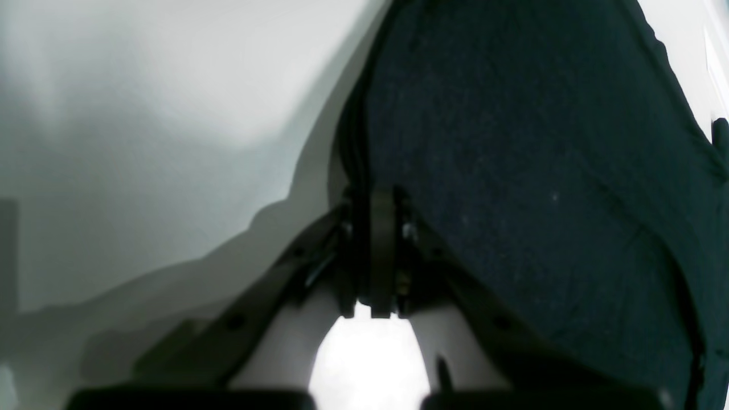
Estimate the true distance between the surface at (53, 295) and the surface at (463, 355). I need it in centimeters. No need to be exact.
11 centimeters.
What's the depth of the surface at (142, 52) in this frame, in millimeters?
93 millimeters.
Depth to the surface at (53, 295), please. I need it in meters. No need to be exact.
0.08 meters.
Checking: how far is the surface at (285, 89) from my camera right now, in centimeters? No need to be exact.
11 centimeters.
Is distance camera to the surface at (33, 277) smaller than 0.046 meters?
No.
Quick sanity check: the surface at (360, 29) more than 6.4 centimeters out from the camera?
Yes.
